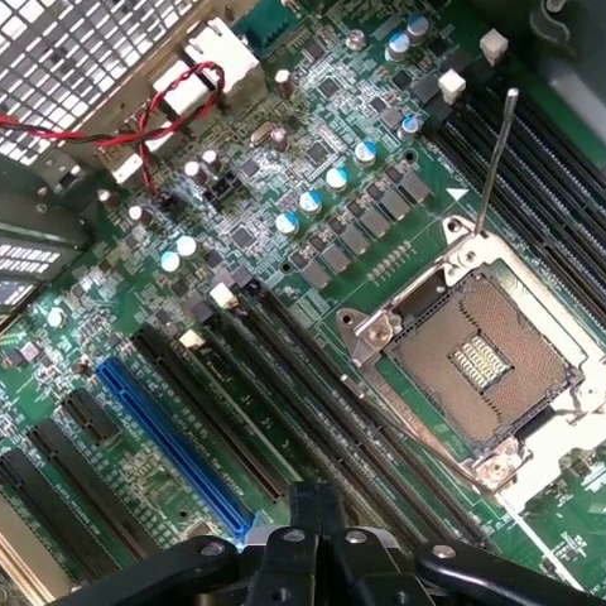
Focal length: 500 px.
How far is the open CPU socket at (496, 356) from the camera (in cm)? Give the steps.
Real size: about 6.4 cm
Edges: (438, 410), (558, 300)
Size in the image = sqrt((558 - 438)^2 + (410 - 300)^2) = 163 px
Distance from the camera = focal length * real size / size in the image = 500 * 6.4 / 163 = 19.6 cm
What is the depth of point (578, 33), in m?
0.170
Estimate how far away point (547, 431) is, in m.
0.190
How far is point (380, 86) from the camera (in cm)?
20.1
